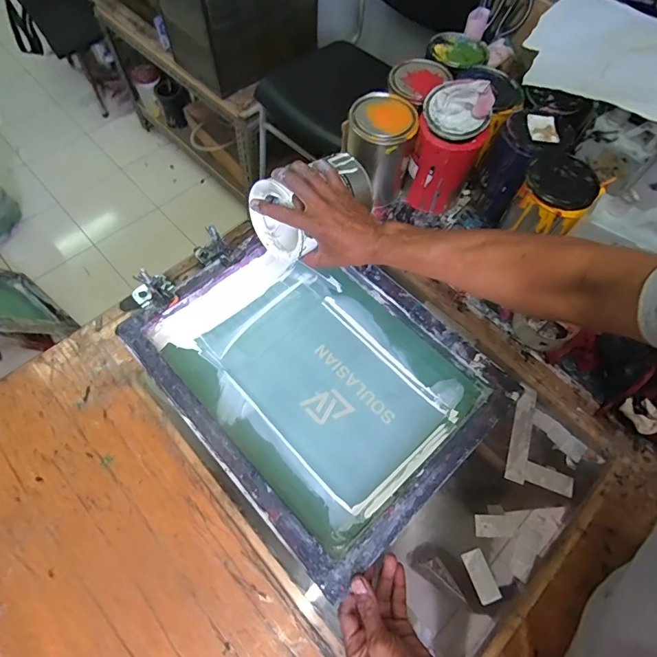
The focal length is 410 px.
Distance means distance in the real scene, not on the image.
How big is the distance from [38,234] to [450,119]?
1.643m

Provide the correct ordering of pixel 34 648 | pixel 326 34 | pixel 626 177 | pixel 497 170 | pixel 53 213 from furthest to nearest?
1. pixel 53 213
2. pixel 326 34
3. pixel 497 170
4. pixel 626 177
5. pixel 34 648

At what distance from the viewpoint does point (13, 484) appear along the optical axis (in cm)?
52.1

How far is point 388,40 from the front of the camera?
1.055 m

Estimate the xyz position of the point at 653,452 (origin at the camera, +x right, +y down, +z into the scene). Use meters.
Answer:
(0.456, 0.174, 0.571)

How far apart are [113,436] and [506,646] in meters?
0.549

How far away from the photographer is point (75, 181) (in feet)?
5.527

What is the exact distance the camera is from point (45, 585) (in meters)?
0.478

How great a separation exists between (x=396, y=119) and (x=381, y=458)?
0.504m

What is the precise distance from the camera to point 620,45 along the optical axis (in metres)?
0.666

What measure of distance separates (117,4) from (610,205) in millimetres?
1595

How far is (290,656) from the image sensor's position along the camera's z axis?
17.96 inches

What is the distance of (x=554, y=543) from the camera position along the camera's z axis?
0.511 meters

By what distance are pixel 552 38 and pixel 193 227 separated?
4.453 ft

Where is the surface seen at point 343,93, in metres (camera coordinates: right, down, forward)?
(0.051, -0.818, 1.415)

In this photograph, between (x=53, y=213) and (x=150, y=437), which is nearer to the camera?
(x=150, y=437)

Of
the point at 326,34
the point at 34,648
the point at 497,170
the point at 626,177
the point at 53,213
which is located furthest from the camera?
the point at 53,213

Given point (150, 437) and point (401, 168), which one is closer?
point (150, 437)

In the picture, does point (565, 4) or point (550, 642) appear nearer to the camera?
point (550, 642)

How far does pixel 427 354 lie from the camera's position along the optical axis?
58.4 cm

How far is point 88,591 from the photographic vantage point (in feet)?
1.573

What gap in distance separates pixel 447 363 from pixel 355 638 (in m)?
0.344

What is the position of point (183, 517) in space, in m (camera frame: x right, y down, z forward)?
(-0.184, 0.240, 0.517)
